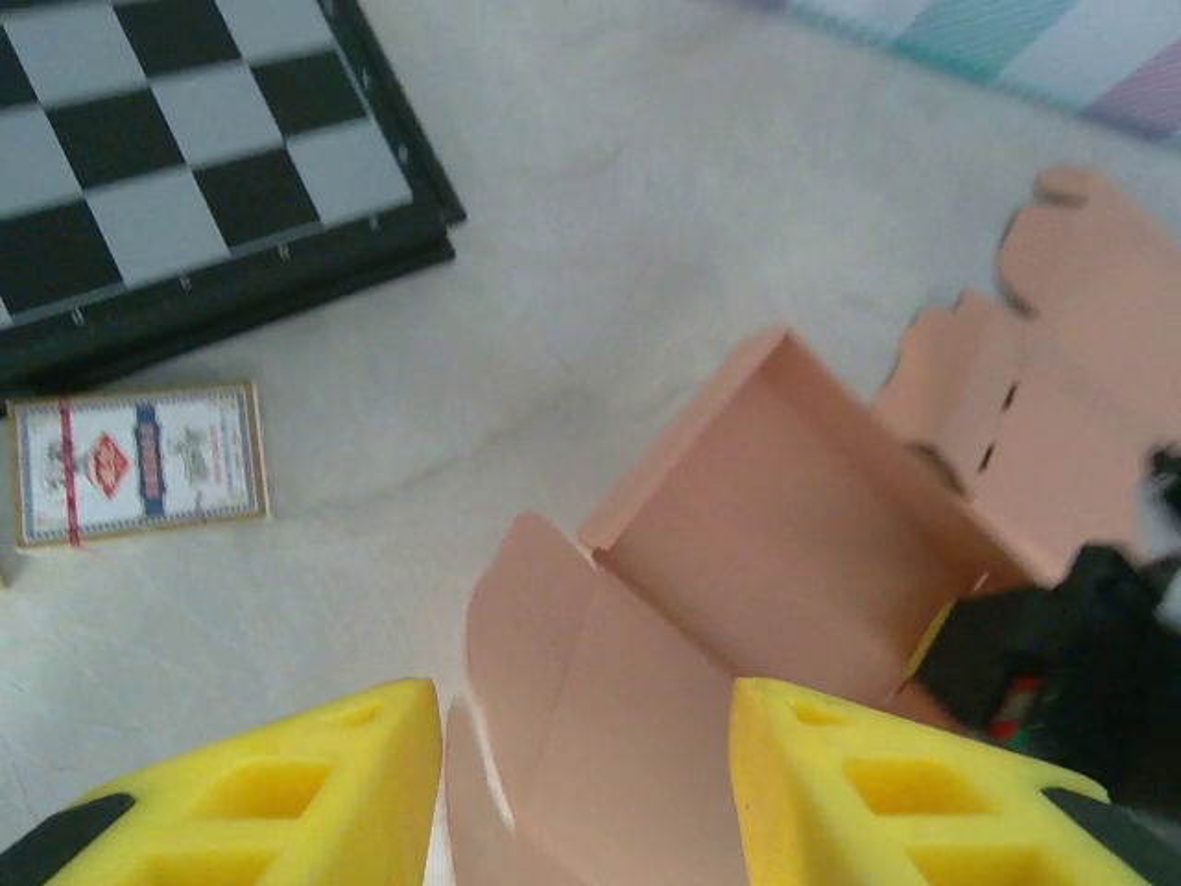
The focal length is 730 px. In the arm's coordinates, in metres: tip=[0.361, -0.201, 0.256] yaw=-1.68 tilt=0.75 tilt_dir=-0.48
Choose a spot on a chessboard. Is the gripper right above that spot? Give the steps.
Chessboard: pixel (218, 167)
Where the gripper would land: (406, 652)
Gap right in the picture ≈ -0.089 m
Gap up in the picture ≈ 0.196 m
Picture right, in the arm's axes = (cos(yaw), sin(yaw)) = (cos(-1.68), sin(-1.68)) = (-0.109, -0.994)
Picture up, in the arm's axes = (-sin(yaw), cos(yaw)) = (0.994, -0.109)
Move = gap right × picture right + gap up × picture up = -0.089 × (-0.109, -0.994) + 0.196 × (0.994, -0.109) = (0.205, 0.067) m
Target = tip + move = (0.361, -0.201) + (0.205, 0.067) = (0.566, -0.134) m
Length of the move = √(0.205² + 0.067²) = 0.216 m
Lined up (within 0.02 m)? 0.216 ≥ 0.02, so no
